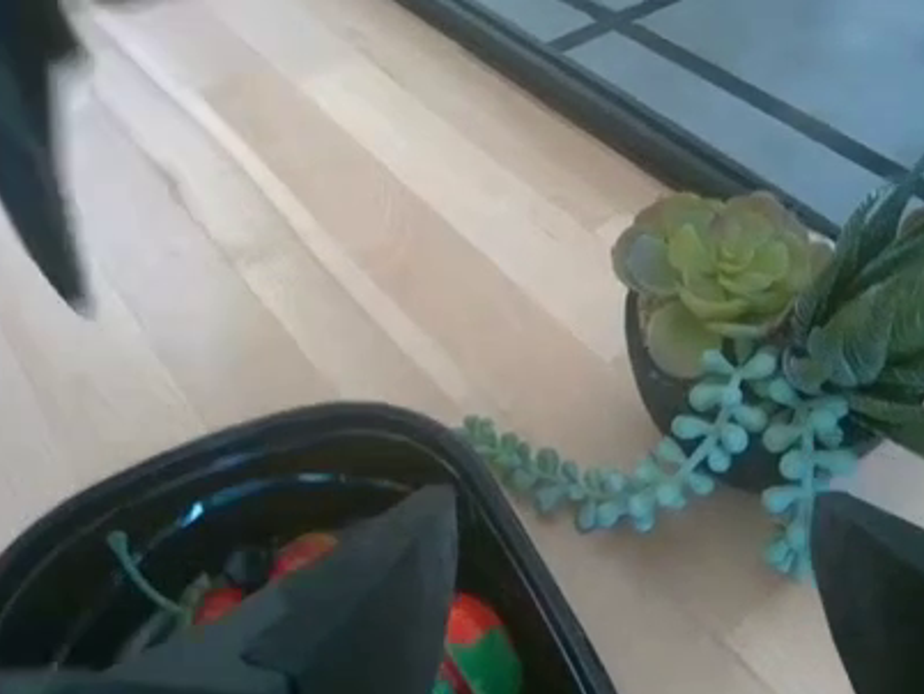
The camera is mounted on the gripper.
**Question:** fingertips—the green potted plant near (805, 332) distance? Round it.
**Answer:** My estimate: 5 inches.

